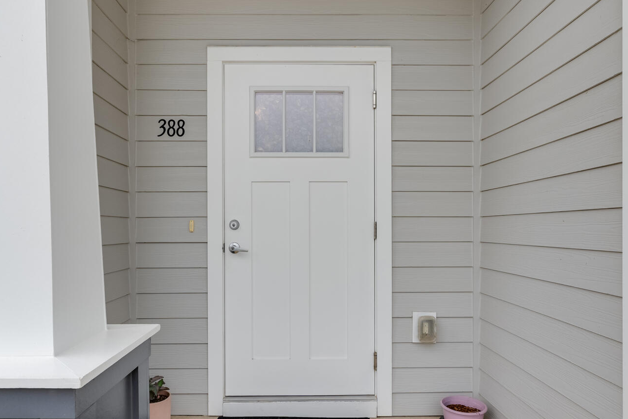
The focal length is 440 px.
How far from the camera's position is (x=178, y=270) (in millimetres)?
2337

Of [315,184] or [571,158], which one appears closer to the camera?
[571,158]

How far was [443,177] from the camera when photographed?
240 centimetres

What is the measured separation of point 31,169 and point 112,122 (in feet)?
3.74

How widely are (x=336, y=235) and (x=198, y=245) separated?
737 millimetres

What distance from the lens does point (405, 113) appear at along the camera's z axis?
95.0 inches

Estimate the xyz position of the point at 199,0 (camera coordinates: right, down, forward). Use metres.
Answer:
(-0.61, -1.10, 2.39)

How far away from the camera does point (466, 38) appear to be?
2440mm

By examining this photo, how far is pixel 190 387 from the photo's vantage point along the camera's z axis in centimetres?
231

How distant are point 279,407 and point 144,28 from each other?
213cm

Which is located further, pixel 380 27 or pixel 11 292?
pixel 380 27

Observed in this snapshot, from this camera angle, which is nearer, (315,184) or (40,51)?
(40,51)

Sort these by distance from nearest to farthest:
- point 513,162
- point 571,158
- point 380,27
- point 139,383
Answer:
point 139,383 < point 571,158 < point 513,162 < point 380,27

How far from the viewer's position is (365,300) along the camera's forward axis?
2357 mm

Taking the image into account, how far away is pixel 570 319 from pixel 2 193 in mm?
1826

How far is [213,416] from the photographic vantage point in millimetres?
2293

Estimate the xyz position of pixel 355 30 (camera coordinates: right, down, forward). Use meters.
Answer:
(0.22, -0.95, 2.42)

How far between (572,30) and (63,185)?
174 centimetres

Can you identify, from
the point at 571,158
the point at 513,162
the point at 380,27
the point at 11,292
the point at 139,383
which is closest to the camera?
the point at 11,292

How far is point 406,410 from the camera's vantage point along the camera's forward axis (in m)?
2.33

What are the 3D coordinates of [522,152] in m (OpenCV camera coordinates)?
(0.90, -0.24, 1.96)

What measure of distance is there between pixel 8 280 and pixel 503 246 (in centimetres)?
195

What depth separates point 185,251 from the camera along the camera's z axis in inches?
92.2
